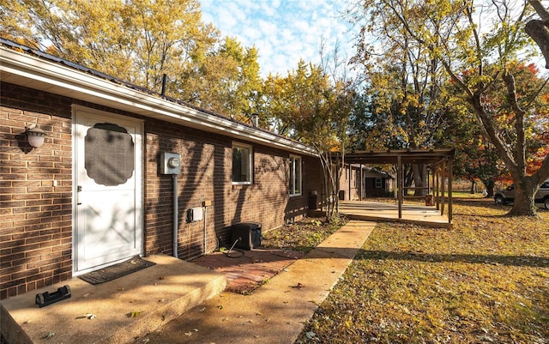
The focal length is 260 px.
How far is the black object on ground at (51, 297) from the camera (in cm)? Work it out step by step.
Edge pixels: (34, 302), (71, 290)
Actual size: about 42.3 cm
Size in pixels = sqrt((71 - 34)^2 + (302 - 290)^2) = 39 px
Depth = focal length * actual size / size in pixels = 260 * 42.3 / 39 = 282.0 cm
